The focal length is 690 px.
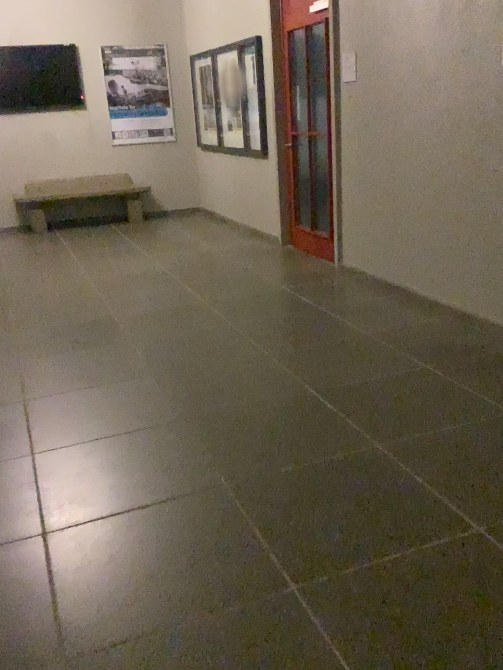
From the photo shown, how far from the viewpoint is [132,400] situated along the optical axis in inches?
141

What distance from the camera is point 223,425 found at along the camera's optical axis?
3.21 metres

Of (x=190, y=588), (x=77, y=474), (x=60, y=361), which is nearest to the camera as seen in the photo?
(x=190, y=588)

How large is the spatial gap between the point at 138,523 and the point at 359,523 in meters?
0.79

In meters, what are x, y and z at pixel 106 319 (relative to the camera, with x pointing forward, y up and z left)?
(5.01, 0.11, 1.05)

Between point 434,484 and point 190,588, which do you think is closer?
point 190,588

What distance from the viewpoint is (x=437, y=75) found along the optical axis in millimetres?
4317

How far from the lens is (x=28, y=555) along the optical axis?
7.73 ft

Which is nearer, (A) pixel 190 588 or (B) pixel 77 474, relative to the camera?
(A) pixel 190 588

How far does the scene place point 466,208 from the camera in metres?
4.27

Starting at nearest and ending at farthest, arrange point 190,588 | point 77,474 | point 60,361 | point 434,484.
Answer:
point 190,588 → point 434,484 → point 77,474 → point 60,361

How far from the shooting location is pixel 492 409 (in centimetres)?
314

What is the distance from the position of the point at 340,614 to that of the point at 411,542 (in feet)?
1.36

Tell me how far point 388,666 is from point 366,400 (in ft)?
5.54

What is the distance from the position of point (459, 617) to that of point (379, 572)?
0.29m

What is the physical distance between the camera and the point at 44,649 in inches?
75.7

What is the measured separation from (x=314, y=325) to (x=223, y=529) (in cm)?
232

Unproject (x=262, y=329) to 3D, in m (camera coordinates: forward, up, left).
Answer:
(4.56, 0.04, -0.07)

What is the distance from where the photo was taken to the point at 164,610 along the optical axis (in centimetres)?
204

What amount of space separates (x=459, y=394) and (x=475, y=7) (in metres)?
2.21

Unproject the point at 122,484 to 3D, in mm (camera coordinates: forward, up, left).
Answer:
(2764, -601, 517)

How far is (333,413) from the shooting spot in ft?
10.6
